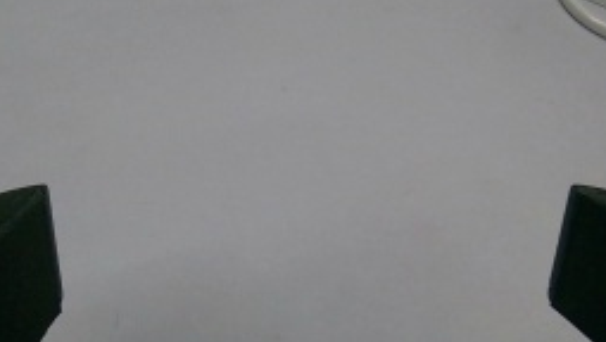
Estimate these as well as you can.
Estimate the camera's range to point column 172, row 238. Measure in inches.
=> 7.3
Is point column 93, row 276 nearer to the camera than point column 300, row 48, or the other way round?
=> point column 93, row 276
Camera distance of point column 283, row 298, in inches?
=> 7.0
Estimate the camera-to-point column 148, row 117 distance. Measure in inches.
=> 8.8
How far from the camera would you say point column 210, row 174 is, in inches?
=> 8.2
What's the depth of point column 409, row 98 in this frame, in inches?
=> 10.3
